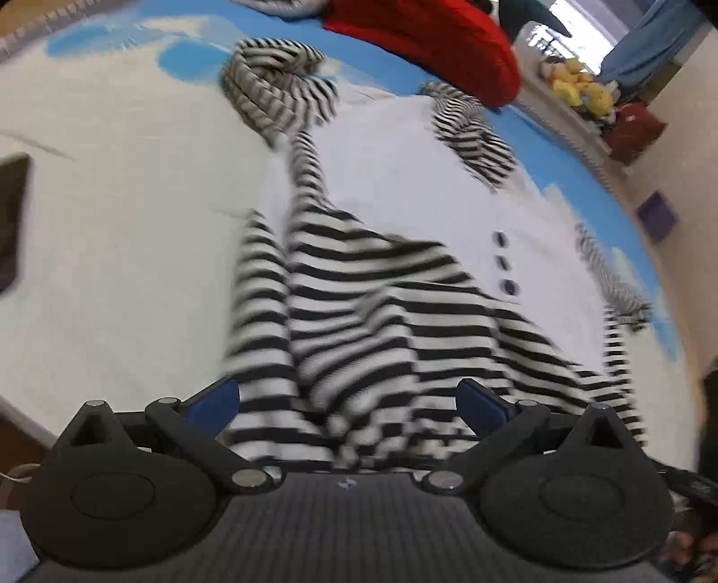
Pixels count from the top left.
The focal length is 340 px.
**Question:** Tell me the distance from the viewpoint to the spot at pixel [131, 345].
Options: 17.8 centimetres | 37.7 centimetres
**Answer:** 17.8 centimetres

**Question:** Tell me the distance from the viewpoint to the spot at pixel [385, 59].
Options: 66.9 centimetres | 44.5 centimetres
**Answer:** 66.9 centimetres

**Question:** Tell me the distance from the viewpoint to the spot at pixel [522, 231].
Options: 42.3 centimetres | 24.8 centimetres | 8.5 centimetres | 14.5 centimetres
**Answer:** 42.3 centimetres

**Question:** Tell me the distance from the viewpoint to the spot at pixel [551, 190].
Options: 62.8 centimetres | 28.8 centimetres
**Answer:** 62.8 centimetres

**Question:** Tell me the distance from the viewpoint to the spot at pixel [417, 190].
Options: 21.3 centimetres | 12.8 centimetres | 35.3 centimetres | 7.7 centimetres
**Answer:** 35.3 centimetres

